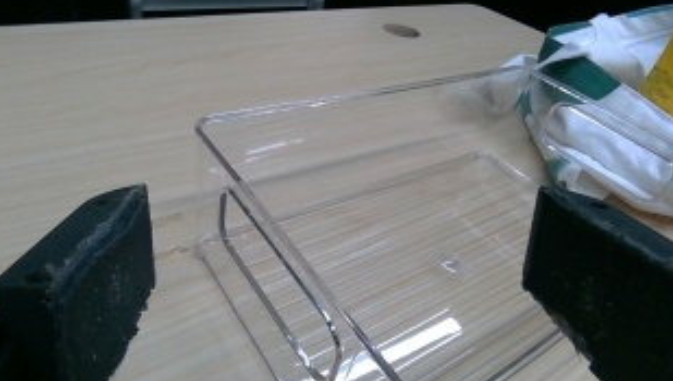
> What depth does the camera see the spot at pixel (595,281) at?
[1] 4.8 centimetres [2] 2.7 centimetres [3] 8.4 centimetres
[3]
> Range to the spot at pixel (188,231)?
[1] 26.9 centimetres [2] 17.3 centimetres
[1]
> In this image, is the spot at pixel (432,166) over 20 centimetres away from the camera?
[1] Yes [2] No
[1]
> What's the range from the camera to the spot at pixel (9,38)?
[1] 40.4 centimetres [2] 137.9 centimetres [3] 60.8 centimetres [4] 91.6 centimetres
[1]
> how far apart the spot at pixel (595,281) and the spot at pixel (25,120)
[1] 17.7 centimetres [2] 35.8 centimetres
[2]
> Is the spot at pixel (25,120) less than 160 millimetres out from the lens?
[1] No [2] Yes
[1]
